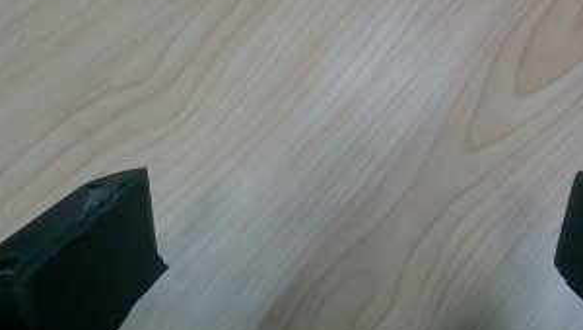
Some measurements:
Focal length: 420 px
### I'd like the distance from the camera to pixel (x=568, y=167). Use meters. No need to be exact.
0.13 m

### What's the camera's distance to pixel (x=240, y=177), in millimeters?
150 mm

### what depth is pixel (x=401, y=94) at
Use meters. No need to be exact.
0.15 m

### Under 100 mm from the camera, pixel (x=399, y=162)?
no

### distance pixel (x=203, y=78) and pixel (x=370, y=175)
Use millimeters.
79 mm

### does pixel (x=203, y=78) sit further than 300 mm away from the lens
no

